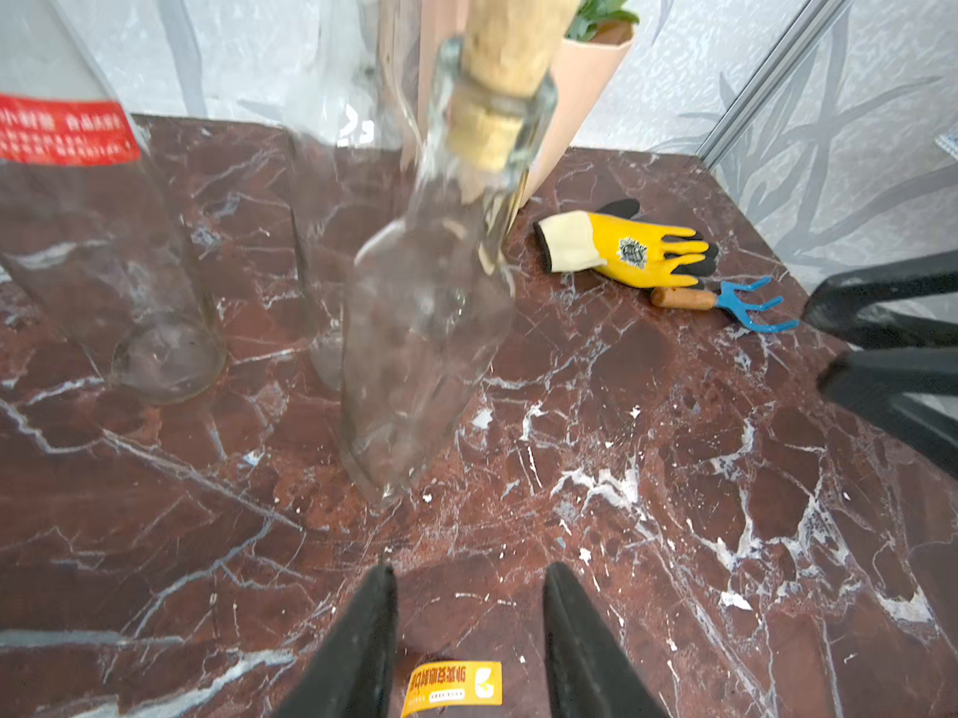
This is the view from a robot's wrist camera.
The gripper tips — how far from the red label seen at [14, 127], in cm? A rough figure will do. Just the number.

20

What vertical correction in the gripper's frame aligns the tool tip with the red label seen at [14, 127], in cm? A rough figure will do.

9 up

